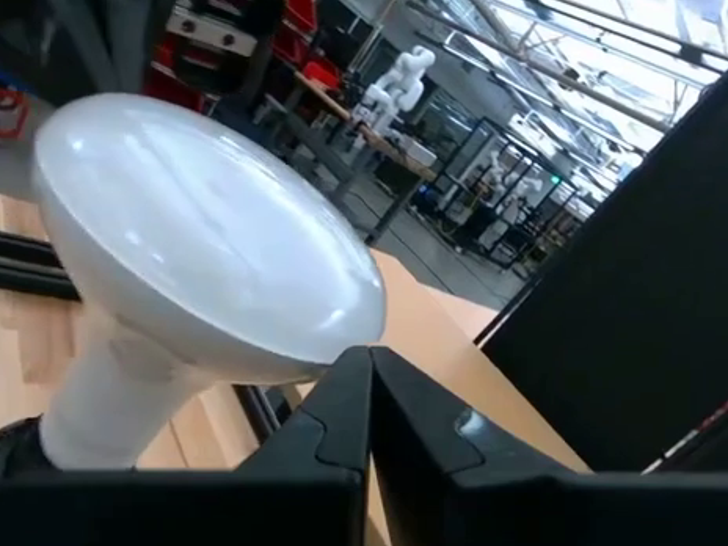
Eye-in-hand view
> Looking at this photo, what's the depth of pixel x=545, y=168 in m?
5.39 m
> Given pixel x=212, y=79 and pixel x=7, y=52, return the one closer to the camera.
Pixel x=7, y=52
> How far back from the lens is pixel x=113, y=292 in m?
0.09 m
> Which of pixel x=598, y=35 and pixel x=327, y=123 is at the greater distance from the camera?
Pixel x=598, y=35
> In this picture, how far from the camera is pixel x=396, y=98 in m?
3.22 m
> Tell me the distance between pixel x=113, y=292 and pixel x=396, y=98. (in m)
3.33 m
